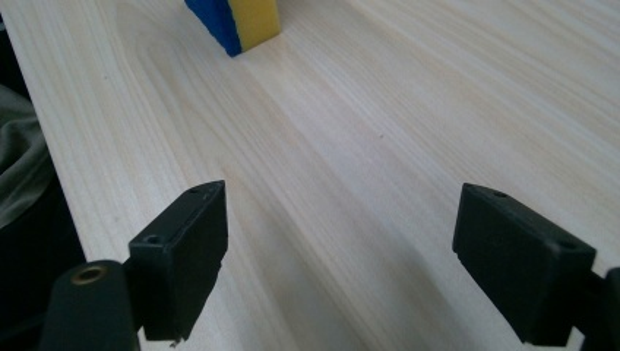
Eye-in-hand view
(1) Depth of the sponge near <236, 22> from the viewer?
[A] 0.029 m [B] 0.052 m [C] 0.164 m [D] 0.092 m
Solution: [C] 0.164 m
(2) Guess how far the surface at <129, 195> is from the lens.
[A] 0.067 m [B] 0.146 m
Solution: [B] 0.146 m
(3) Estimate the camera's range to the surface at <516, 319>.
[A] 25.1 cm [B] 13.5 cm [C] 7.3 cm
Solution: [C] 7.3 cm
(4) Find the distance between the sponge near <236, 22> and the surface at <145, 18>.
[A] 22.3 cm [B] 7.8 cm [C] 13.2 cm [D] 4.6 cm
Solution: [B] 7.8 cm
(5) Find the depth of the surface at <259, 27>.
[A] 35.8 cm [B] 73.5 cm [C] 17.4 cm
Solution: [C] 17.4 cm
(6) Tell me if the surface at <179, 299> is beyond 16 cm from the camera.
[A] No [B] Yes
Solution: [A] No
